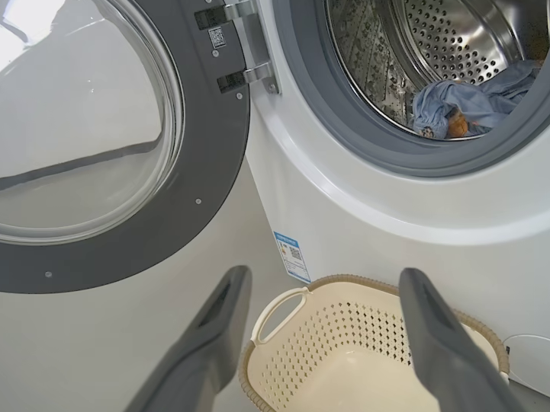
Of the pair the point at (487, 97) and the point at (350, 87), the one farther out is the point at (350, 87).
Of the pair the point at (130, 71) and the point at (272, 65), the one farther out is the point at (272, 65).
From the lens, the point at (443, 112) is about 42 centimeters away.
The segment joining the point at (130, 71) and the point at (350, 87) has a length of 26 centimeters.
